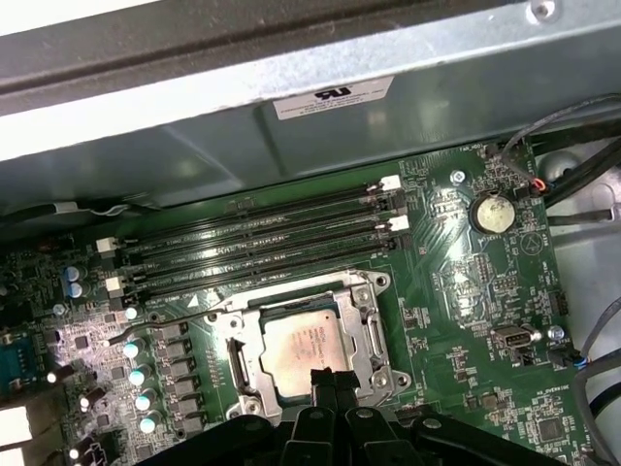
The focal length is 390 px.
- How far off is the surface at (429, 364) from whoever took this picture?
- 20.9 centimetres
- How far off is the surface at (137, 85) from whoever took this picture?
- 6.0 centimetres
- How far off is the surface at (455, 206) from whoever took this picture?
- 20.8 centimetres
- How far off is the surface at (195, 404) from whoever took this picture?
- 20.3 centimetres
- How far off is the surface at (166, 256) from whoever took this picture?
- 20.8 centimetres
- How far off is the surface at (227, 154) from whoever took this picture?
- 13.1 centimetres
